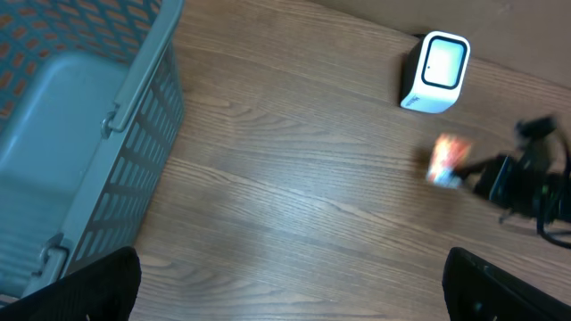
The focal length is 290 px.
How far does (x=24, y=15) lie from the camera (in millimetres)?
368

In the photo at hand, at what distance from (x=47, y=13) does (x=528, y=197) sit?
65.9 centimetres

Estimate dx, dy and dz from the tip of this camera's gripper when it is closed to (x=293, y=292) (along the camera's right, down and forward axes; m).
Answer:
(0.011, 0.184, 0.383)

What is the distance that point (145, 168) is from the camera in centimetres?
35.8

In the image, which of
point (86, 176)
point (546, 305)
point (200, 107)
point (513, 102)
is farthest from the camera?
point (513, 102)

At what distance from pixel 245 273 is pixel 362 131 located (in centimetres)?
32.7

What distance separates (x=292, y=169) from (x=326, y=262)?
6.68 inches

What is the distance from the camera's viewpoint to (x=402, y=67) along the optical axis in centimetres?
58.2

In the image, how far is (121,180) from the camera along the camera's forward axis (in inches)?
11.45

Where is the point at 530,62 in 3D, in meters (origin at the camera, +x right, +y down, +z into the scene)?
(0.498, -0.202, 0.586)

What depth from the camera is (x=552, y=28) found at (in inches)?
19.77

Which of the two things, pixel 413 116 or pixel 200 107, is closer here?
pixel 200 107

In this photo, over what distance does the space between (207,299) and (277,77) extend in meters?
0.40

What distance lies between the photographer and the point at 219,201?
1.600ft

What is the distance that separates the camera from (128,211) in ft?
1.13

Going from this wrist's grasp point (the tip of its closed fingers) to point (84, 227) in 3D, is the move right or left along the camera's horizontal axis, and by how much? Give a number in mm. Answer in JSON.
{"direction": "left", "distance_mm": 156}

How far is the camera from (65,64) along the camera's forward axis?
471 millimetres

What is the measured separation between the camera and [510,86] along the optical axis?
60.9 centimetres

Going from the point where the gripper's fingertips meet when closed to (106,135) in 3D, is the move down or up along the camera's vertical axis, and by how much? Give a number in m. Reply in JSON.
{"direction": "up", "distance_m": 0.055}

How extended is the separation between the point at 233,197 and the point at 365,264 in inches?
10.07

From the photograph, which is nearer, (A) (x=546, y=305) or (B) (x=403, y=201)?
(A) (x=546, y=305)

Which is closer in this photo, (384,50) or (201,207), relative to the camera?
(201,207)

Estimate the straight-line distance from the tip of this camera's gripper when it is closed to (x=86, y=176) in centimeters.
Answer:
20.8

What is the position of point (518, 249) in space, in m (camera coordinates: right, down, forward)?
(0.442, 0.167, 0.546)

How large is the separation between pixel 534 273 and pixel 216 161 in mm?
627

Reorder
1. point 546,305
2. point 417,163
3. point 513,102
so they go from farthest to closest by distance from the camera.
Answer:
point 513,102
point 417,163
point 546,305

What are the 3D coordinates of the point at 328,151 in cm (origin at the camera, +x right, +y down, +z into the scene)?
(7.6, -1.9, 52.9)
